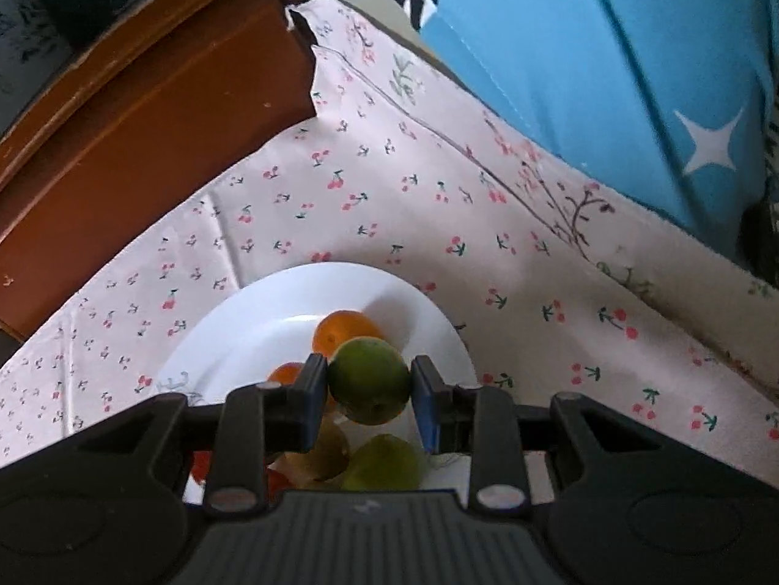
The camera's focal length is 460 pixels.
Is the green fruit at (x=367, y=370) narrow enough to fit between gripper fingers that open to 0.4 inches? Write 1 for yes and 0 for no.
0
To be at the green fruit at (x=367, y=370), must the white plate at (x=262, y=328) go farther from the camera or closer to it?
closer
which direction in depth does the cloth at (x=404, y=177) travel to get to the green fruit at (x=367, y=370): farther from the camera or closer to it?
closer
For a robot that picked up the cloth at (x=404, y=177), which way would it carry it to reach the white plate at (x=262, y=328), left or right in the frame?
left
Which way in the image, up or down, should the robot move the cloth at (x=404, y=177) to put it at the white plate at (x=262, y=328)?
down
